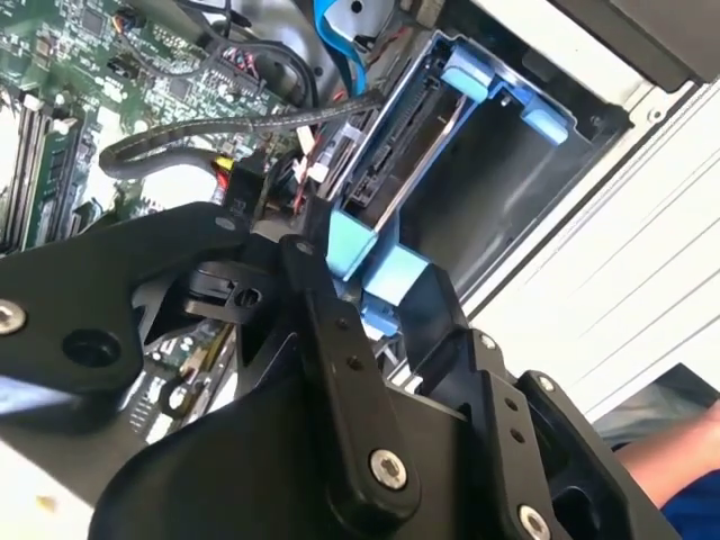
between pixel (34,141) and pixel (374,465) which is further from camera pixel (34,141)
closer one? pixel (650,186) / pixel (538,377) pixel (538,377)
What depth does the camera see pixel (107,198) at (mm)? around 331 mm
